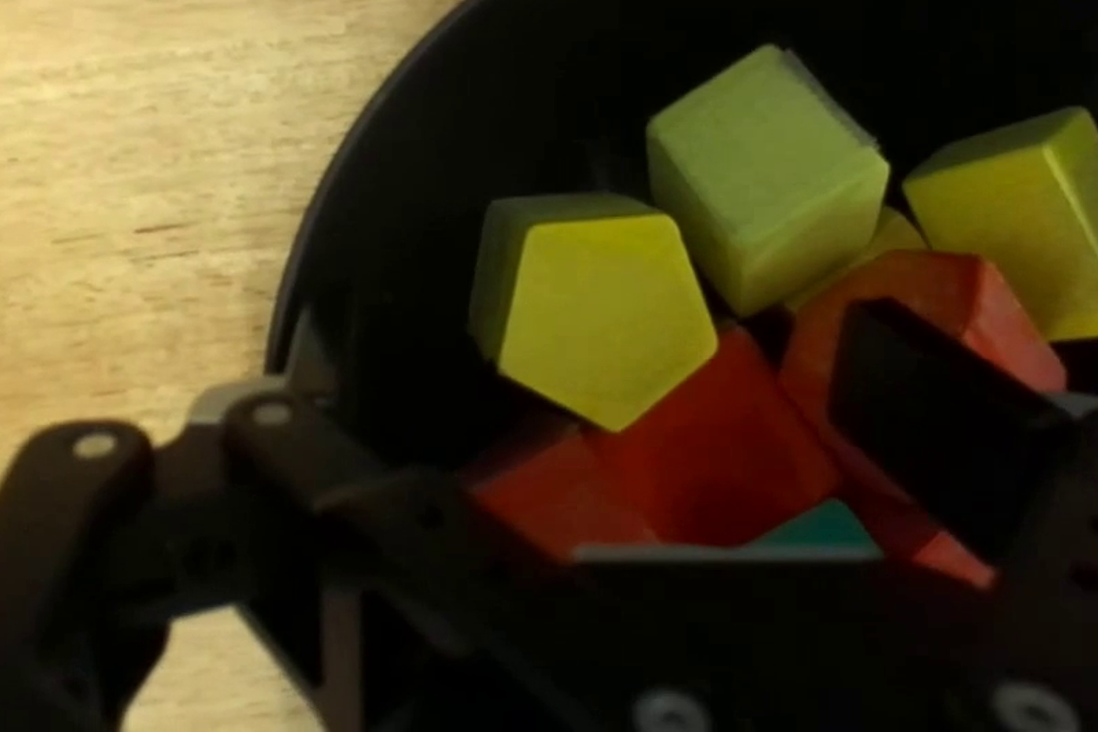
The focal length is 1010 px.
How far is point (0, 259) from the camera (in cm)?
22.2
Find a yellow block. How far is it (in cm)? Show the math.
Location: (602, 313)
Endpoints: (580, 417), (612, 195)
Size in pixels = sqrt((612 - 580)^2 + (417 - 195)^2) = 224 px
Actual size ≈ 3.9 cm
Depth = focal length * actual size / size in pixels = 1010 * 3.9 / 224 = 17.6 cm
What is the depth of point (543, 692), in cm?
7.1
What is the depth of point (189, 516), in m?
0.111
